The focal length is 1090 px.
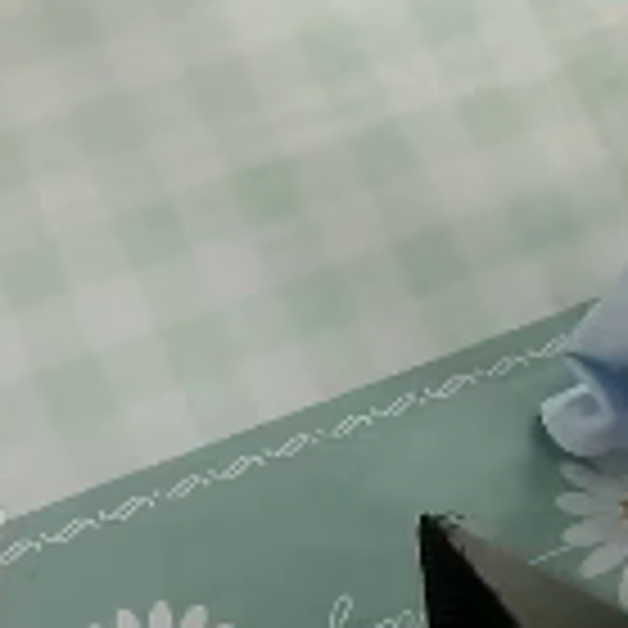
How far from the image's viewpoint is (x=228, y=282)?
666mm

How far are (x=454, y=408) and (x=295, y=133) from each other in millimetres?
202

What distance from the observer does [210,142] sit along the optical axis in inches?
27.27

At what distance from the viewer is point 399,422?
65.4 centimetres

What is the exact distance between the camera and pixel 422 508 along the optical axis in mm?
641

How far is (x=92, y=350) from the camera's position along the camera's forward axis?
25.30 inches

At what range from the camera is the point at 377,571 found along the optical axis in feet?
2.049

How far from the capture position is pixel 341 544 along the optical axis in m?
0.627

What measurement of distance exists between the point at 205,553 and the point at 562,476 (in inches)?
8.59

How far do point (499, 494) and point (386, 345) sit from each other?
0.111m

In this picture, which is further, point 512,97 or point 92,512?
point 512,97

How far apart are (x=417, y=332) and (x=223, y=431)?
0.442ft

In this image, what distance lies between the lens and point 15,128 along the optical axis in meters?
0.679

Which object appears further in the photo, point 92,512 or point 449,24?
point 449,24

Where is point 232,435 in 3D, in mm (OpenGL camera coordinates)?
(-48, -72, -638)

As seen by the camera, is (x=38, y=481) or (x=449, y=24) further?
(x=449, y=24)

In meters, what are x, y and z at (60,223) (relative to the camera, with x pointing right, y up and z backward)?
(-0.156, 0.056, -0.664)

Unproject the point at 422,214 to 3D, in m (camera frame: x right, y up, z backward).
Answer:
(0.068, 0.062, -0.696)

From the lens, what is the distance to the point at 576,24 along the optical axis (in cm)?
75.2

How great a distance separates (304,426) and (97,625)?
16.7 centimetres

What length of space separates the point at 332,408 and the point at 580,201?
213 millimetres
